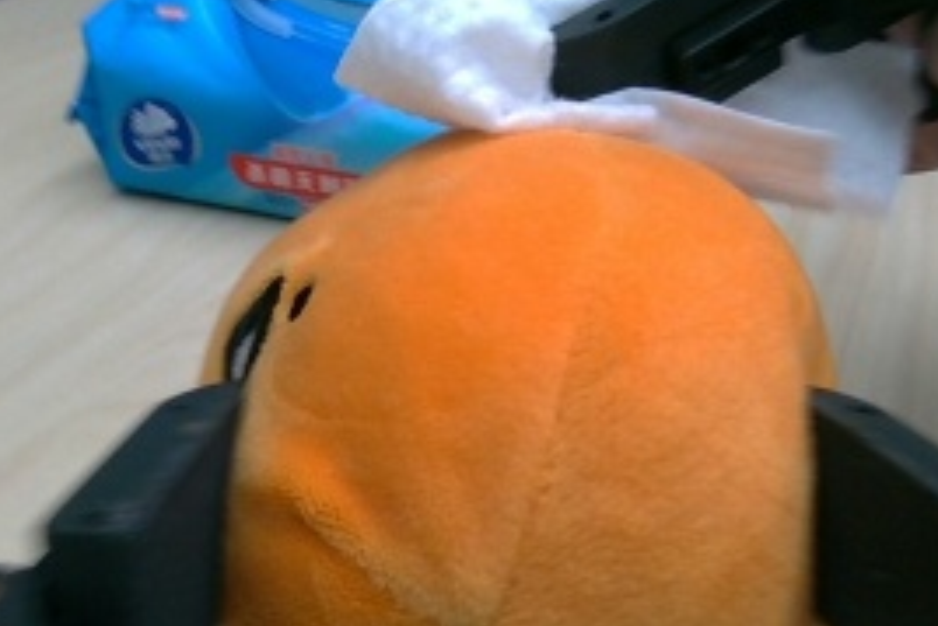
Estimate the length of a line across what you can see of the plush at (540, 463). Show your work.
Real size ≈ 6.2 cm
Opposite edges: (236, 463), (810, 463)
Apparent size = 810 − 236 = 574 px
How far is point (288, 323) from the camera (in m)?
0.088
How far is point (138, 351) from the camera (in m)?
0.249
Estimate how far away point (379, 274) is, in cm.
8.0
